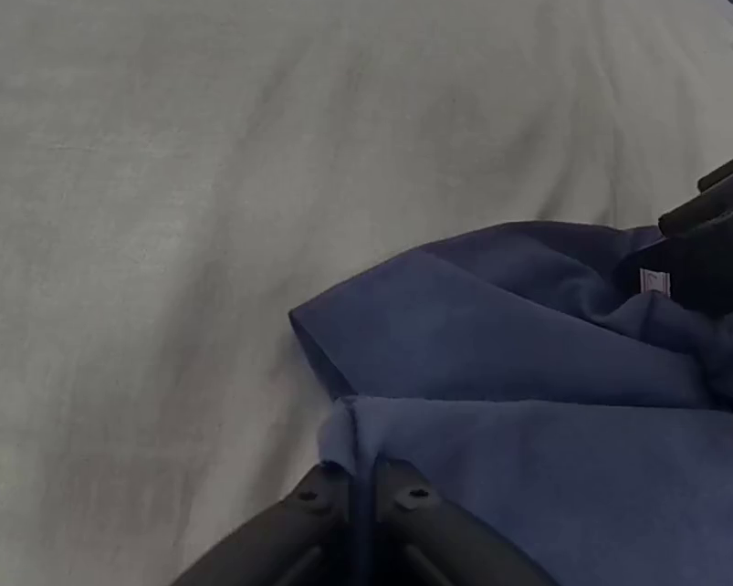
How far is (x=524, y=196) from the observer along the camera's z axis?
0.241 m

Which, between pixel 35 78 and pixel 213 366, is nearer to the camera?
pixel 213 366

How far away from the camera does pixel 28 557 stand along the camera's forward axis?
119 millimetres

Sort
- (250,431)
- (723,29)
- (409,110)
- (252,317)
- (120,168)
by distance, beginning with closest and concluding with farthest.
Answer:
(250,431) → (252,317) → (120,168) → (409,110) → (723,29)

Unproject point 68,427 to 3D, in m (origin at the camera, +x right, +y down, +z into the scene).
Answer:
(-0.092, 0.044, 0.143)

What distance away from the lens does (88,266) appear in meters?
0.172

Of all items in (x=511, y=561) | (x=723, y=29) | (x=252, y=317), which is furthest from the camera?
(x=723, y=29)

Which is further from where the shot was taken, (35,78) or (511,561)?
(35,78)

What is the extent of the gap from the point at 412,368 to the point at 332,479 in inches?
2.66

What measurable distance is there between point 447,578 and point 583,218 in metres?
0.212

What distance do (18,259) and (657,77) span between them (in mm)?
458

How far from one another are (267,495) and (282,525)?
0.224 ft

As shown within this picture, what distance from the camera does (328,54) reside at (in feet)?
0.881

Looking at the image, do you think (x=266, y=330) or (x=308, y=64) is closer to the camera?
(x=266, y=330)

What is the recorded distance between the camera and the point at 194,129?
8.56 inches

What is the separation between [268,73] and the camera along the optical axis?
249mm

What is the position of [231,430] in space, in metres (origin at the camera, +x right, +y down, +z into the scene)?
(-0.042, 0.043, 0.155)

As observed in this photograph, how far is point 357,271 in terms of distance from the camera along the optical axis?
196 millimetres

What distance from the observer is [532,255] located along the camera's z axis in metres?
0.207

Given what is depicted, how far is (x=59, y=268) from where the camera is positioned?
0.553ft

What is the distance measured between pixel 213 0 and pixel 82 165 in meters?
0.156

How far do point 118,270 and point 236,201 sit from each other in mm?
55

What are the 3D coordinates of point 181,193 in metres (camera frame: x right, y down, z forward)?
(-0.074, -0.039, 0.197)
